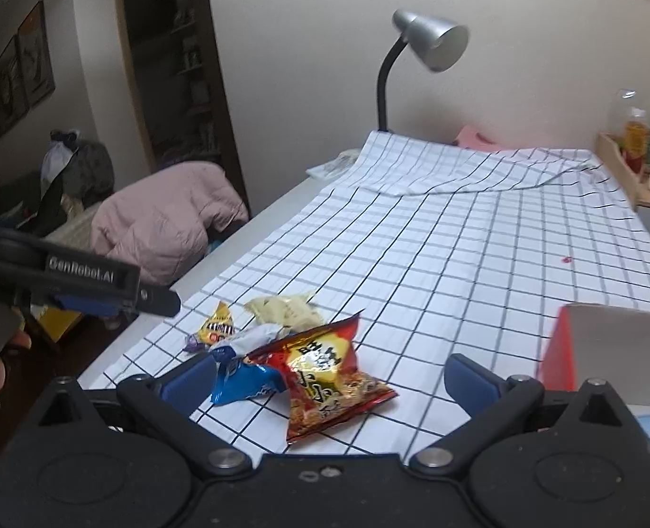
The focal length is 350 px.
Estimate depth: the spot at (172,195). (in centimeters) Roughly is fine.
105 cm
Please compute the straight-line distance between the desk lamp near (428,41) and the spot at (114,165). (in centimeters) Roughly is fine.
188 cm
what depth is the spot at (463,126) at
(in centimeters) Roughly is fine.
94 cm
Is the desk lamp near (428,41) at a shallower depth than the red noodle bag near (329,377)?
no
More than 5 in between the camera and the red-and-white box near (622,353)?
yes
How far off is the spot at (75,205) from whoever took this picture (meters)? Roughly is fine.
1.56 m
